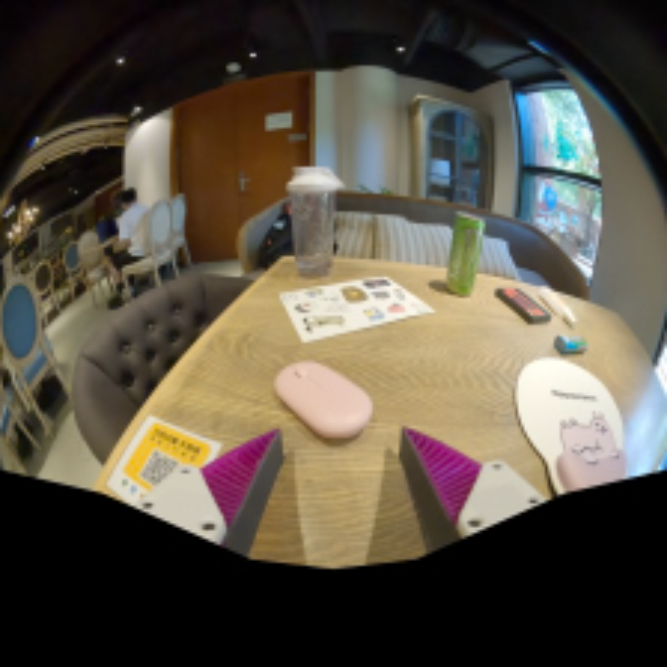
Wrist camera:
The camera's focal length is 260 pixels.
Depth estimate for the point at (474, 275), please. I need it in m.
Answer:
Maybe 0.430 meters.
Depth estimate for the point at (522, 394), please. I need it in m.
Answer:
Maybe 0.234 meters.
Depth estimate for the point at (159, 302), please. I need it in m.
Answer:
Maybe 0.571 meters.
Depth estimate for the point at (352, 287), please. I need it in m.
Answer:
Maybe 0.468 meters.
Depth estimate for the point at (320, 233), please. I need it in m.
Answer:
Maybe 0.460 meters.
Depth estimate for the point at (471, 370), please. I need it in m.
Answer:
Maybe 0.278 meters.
